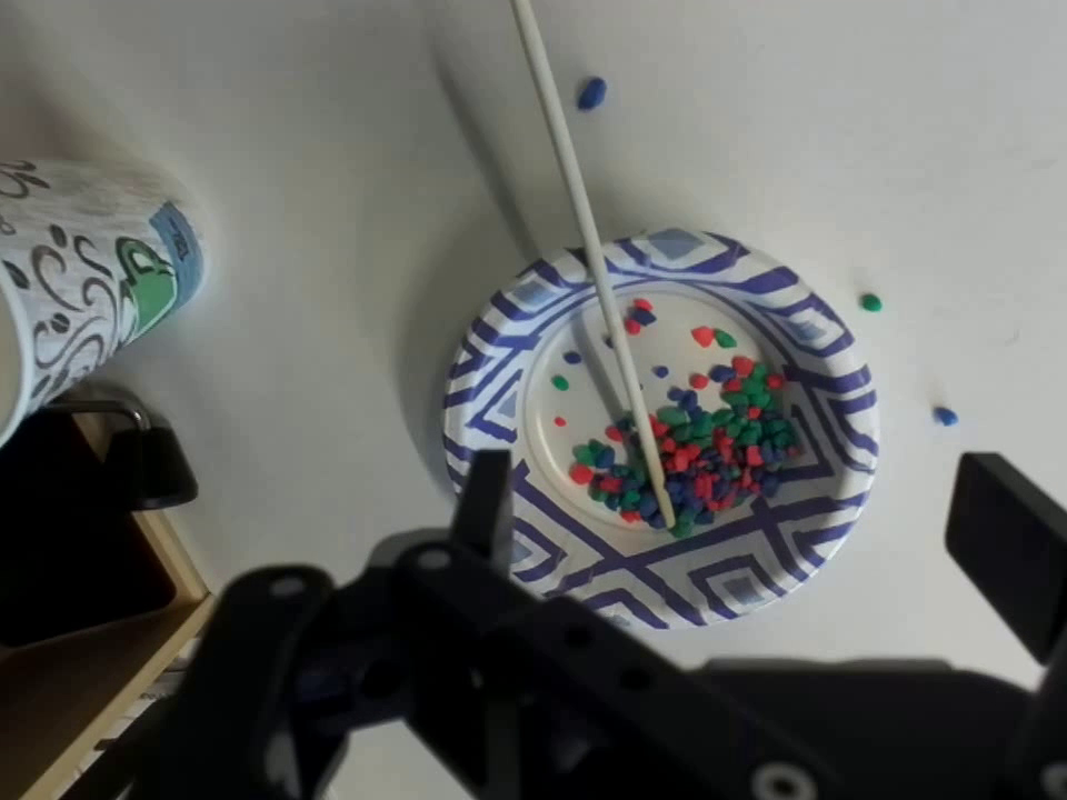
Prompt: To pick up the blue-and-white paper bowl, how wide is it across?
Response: about 5.9 in

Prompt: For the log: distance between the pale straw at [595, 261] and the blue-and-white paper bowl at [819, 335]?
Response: about 3.0 in

